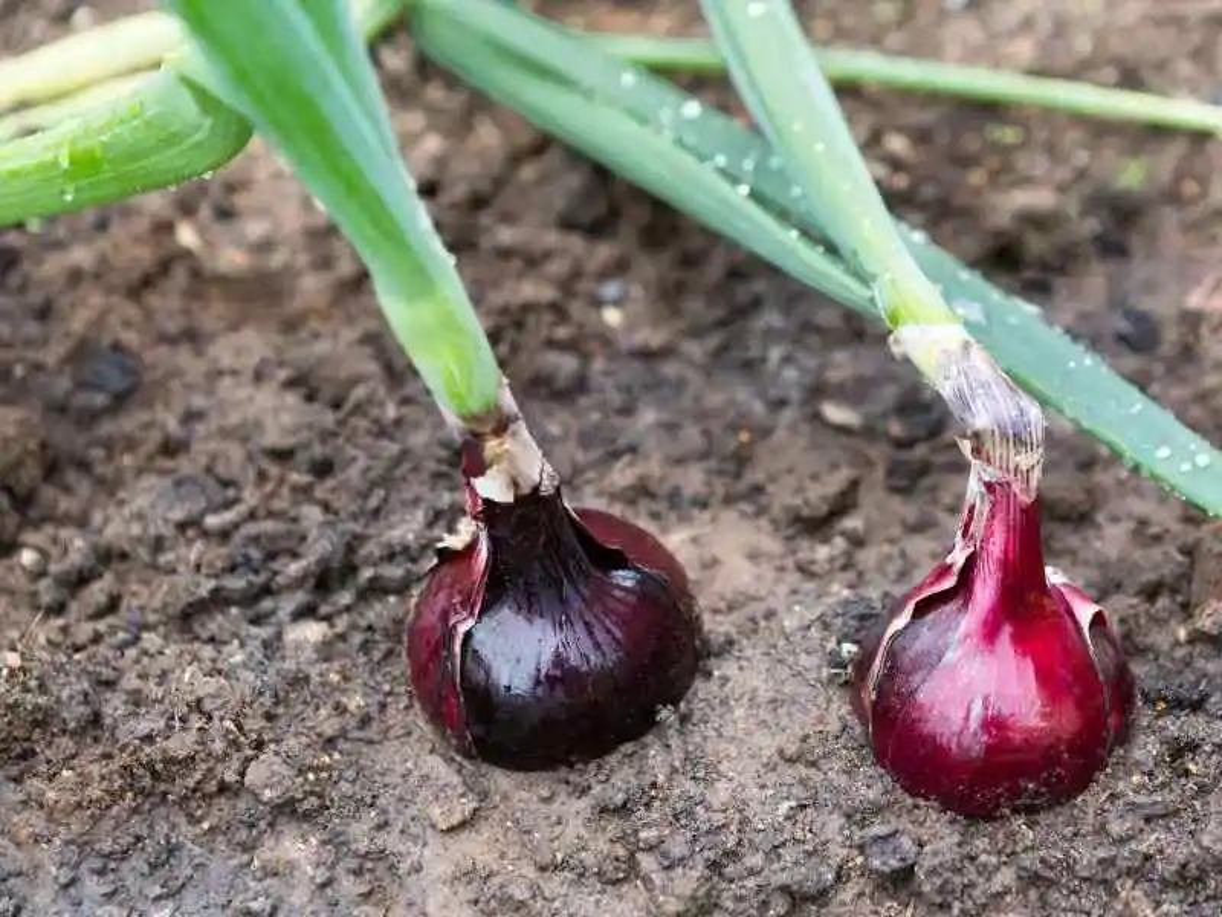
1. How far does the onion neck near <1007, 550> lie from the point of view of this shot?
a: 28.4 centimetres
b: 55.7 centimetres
b
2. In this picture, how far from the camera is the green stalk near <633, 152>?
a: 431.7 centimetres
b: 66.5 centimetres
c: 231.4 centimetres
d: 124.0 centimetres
b
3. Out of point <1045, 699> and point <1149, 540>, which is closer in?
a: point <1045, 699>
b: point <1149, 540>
a
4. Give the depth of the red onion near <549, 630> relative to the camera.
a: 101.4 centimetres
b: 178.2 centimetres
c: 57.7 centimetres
c
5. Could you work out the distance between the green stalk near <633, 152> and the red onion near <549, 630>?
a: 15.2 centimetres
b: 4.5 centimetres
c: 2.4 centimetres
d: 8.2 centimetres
a
